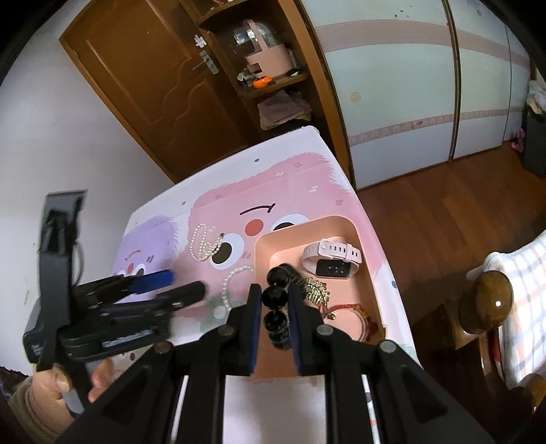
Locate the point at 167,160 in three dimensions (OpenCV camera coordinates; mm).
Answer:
(-865, -608, 1467)

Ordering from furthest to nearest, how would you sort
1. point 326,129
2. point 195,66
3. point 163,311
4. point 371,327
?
point 195,66, point 326,129, point 371,327, point 163,311

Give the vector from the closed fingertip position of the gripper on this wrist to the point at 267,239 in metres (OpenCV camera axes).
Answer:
(-0.009, -0.030, 0.147)

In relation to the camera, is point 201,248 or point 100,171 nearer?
point 201,248

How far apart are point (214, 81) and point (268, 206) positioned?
122.5 centimetres

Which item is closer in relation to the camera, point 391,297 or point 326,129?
point 391,297

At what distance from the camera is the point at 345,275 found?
0.765 ft

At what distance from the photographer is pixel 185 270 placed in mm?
358

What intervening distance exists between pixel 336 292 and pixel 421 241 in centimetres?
87.6

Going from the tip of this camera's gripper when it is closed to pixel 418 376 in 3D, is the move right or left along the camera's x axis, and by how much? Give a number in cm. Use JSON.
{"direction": "right", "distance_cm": 4.5}

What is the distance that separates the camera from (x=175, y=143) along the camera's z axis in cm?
136.5

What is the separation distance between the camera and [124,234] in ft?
1.870

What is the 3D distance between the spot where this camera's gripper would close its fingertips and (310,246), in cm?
10.4

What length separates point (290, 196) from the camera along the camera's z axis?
0.357 metres

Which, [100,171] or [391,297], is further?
[100,171]

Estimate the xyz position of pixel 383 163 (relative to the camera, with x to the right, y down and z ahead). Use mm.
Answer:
(600, -393, 979)

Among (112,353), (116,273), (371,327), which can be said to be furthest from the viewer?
(116,273)

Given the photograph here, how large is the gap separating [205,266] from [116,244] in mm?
1006

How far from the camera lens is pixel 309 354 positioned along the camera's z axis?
2.55 inches

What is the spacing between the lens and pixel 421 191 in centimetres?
95.8

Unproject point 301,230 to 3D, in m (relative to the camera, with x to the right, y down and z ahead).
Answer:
(0.036, -0.006, 0.265)

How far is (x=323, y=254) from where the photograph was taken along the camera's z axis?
8.05 inches

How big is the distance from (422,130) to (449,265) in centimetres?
70.1

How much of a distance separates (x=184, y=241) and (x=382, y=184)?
1120 mm

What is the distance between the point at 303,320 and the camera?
82 mm

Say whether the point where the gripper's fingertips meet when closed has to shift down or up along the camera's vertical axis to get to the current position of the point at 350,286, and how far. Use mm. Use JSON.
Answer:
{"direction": "down", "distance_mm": 24}

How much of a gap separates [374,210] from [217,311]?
100.7cm
